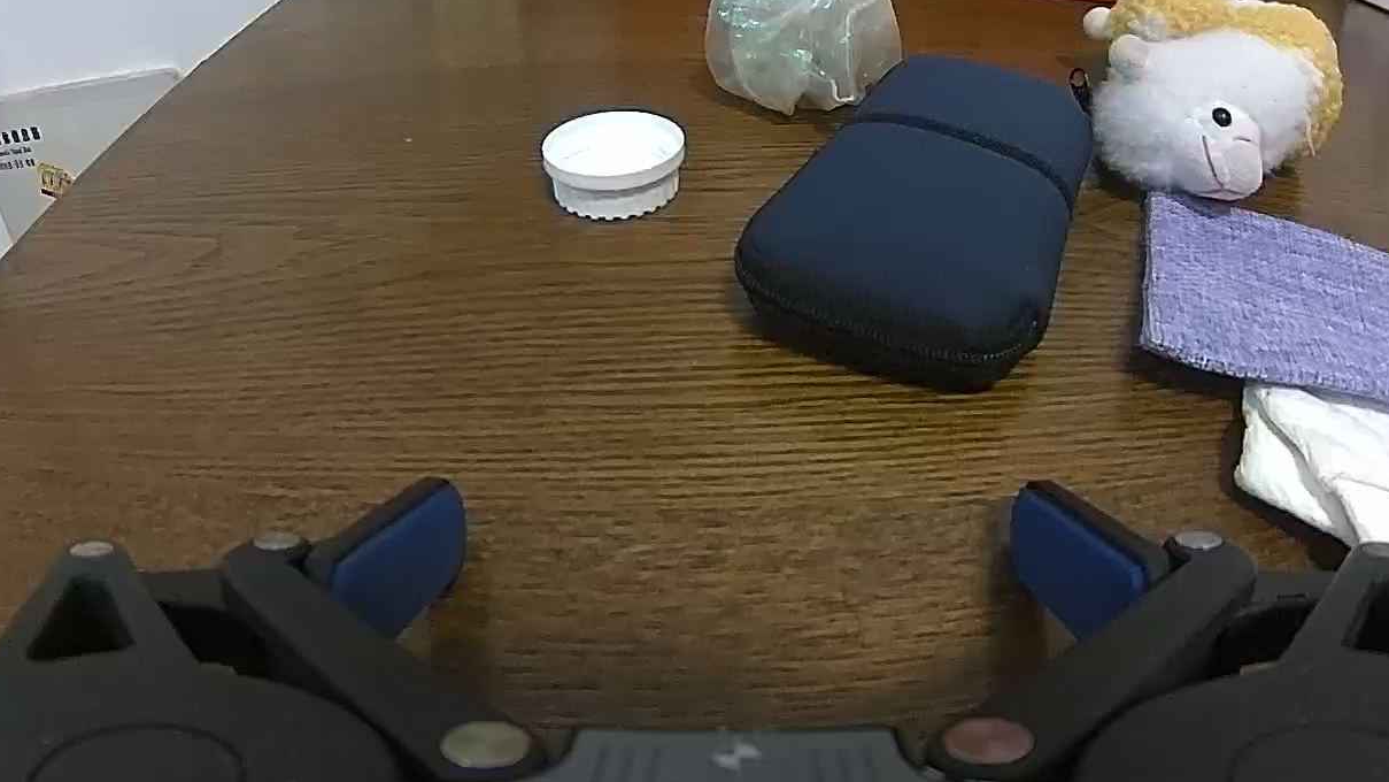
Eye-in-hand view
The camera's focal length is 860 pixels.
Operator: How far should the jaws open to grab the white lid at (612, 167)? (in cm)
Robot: 3.9 cm
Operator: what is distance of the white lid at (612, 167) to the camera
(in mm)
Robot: 238 mm
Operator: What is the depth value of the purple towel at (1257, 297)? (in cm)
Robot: 20.6 cm
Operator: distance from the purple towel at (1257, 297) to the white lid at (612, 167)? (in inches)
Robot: 7.3 in
